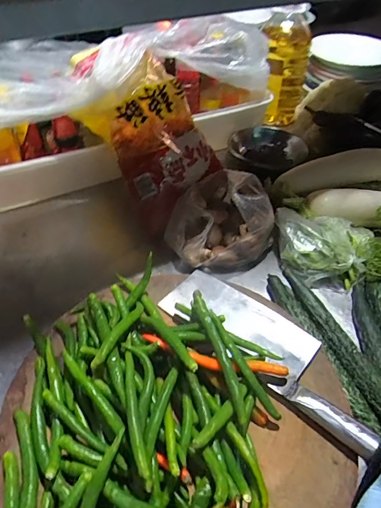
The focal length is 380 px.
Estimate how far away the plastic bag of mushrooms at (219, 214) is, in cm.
76.0
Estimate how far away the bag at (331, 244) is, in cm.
74.0
